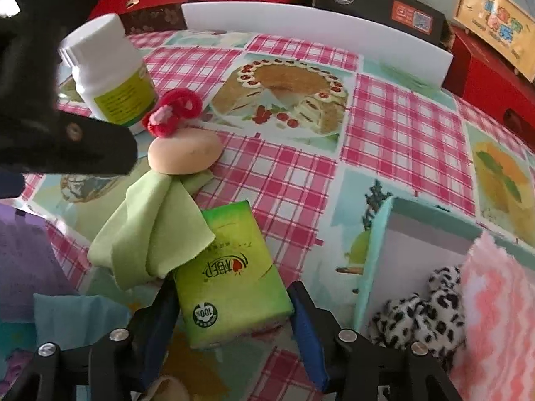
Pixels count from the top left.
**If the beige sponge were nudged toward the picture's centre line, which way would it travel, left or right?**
right

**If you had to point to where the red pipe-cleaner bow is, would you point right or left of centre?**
left

